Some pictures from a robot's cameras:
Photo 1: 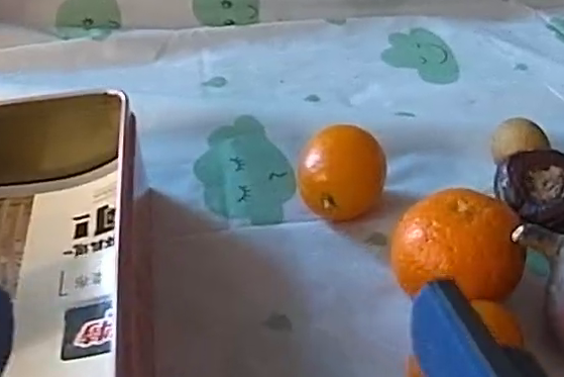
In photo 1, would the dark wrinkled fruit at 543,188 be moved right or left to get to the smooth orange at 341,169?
Left
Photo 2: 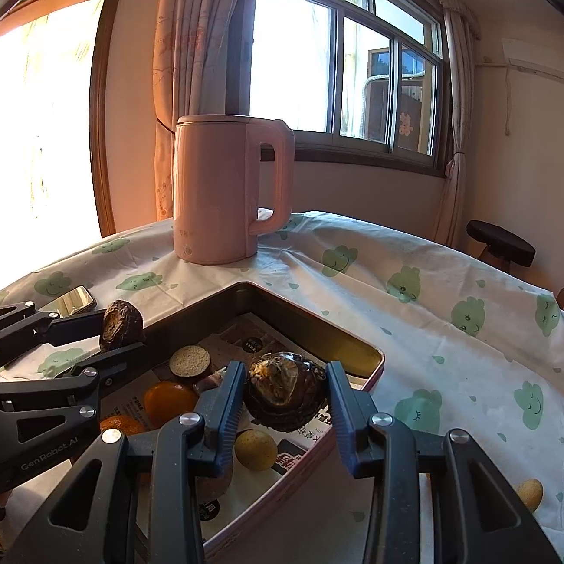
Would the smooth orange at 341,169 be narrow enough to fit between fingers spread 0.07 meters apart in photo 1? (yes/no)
Yes
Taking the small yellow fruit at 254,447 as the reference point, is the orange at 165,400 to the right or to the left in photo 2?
Left
